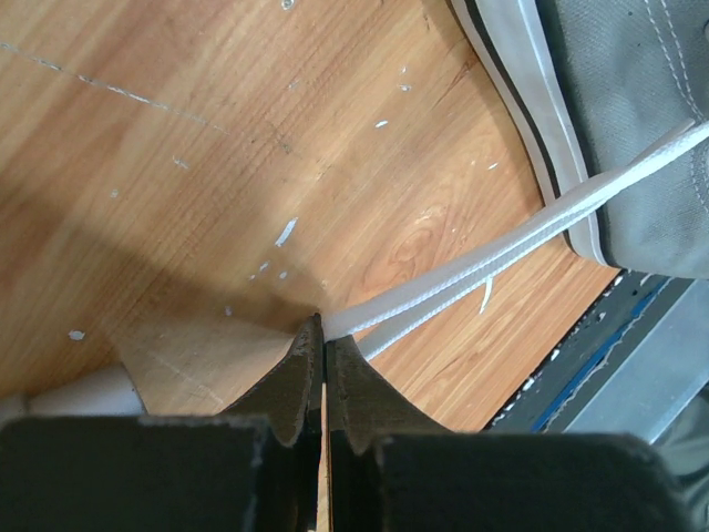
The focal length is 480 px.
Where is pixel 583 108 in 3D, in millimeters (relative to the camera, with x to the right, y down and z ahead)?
(61, -42, 130)

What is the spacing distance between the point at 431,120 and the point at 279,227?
0.053m

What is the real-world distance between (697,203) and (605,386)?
0.852 feet

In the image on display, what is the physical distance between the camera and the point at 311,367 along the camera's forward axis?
0.102m

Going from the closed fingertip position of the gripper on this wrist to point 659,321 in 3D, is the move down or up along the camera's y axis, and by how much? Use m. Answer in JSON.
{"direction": "down", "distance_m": 0.025}

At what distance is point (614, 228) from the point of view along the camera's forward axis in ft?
0.579

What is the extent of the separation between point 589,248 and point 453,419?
0.374ft

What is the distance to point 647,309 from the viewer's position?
1.133 ft

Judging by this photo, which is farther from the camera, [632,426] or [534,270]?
[632,426]

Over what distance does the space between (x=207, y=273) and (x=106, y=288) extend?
2.4cm

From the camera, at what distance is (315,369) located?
0.333 feet

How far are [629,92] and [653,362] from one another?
395mm

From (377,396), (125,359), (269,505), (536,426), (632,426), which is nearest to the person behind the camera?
(269,505)

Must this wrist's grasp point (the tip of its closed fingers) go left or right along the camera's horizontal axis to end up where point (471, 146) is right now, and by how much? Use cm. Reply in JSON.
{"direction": "right", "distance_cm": 4.6}

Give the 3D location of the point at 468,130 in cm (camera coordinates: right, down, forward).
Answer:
(3.5, -4.2, 14.9)

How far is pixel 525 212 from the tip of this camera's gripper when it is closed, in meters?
0.097

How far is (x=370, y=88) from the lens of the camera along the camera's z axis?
12.0cm

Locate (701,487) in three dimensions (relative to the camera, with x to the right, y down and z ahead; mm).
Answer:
(585, 373, 828)

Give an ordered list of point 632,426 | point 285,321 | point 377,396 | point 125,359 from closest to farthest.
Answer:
1. point 377,396
2. point 125,359
3. point 285,321
4. point 632,426

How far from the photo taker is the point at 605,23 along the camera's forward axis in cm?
11.2

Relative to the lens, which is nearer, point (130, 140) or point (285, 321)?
point (130, 140)

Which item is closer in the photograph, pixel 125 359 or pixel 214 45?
pixel 214 45

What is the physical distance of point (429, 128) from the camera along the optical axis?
5.46 inches

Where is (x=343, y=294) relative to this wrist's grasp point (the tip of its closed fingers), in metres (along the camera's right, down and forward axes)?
(0.006, -0.010, 0.004)

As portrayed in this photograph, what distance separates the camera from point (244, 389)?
148 mm

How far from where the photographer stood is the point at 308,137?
117 mm

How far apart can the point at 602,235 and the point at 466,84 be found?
0.276 ft
